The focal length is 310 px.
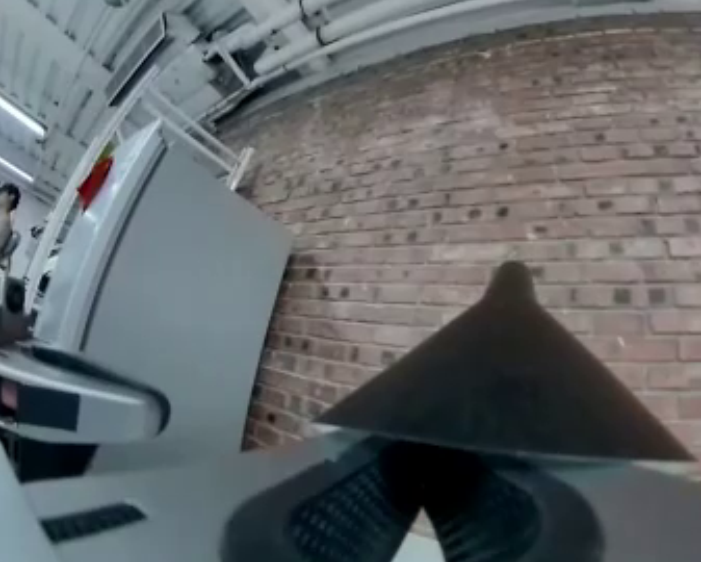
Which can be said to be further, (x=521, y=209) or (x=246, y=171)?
(x=246, y=171)

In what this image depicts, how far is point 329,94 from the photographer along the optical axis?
150.3 centimetres

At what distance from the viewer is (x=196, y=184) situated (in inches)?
30.62

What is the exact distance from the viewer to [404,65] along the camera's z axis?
126.3cm

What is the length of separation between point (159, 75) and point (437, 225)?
89.14 inches

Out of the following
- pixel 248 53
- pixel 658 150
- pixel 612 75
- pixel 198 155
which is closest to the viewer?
pixel 658 150

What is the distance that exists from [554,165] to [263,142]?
1508 mm

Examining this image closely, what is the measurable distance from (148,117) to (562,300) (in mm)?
1663

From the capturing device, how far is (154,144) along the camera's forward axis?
66.9 cm

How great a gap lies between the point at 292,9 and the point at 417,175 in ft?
3.550

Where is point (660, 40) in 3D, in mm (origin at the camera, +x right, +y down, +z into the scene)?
(1061, -872, 583)

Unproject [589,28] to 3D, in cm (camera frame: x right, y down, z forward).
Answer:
(88.9, -100.8, 77.3)

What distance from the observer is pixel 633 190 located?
557 mm

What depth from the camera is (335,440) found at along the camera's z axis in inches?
3.56

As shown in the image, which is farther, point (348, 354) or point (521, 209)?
point (348, 354)

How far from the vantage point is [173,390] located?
75.6 cm

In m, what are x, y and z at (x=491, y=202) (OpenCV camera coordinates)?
(0.382, -0.214, 0.781)

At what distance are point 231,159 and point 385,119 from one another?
2.625 ft

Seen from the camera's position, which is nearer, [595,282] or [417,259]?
[595,282]

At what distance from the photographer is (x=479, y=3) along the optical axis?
905mm

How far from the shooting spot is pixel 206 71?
1763 millimetres

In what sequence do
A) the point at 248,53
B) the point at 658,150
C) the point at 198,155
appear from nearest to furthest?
1. the point at 658,150
2. the point at 198,155
3. the point at 248,53

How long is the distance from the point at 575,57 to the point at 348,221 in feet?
3.372
